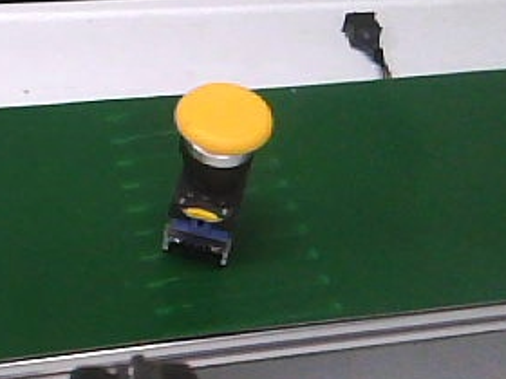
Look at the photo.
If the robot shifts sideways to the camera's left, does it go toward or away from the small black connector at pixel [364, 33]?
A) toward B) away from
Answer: B) away from
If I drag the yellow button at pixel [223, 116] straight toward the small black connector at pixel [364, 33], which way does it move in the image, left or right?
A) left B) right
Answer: B) right
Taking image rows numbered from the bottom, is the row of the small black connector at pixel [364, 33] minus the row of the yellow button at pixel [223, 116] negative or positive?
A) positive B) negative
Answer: A) positive
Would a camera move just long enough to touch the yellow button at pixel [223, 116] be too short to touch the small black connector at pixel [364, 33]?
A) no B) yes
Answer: B) yes
